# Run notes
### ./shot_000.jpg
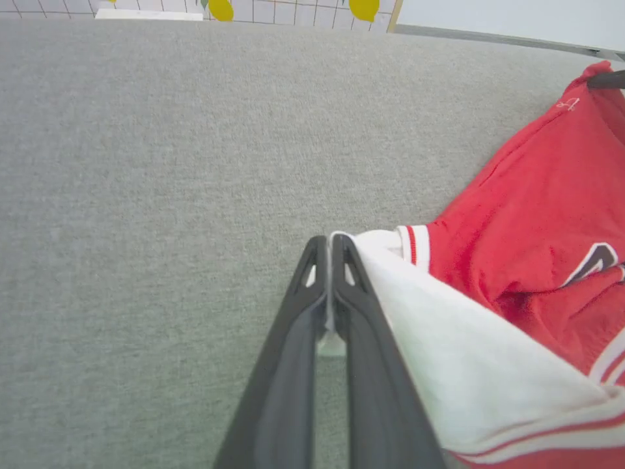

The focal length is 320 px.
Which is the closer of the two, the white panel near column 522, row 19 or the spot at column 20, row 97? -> The spot at column 20, row 97
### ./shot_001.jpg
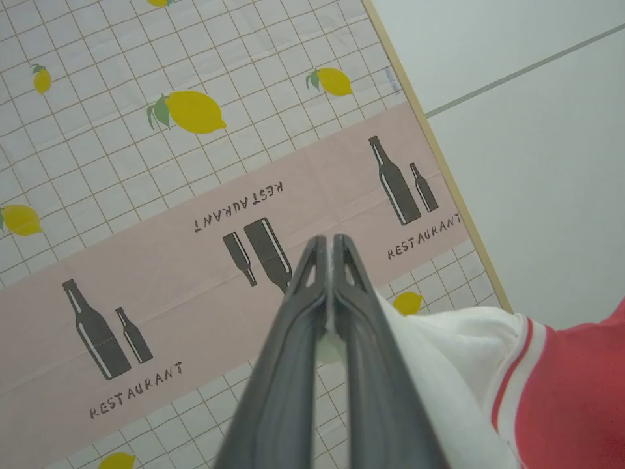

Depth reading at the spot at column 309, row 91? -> 0.567 metres
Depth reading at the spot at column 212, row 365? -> 0.573 metres
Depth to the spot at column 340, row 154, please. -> 0.577 metres
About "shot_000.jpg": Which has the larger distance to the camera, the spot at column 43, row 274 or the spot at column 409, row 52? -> The spot at column 409, row 52
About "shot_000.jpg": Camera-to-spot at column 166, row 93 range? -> 0.213 metres
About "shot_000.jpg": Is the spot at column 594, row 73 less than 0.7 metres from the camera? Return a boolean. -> True
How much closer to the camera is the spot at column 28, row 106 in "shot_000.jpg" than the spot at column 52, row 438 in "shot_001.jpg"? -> 0.348 metres
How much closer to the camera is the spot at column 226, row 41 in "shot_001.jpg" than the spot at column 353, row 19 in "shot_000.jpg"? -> 0.212 metres
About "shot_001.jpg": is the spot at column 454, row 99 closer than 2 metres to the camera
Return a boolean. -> True
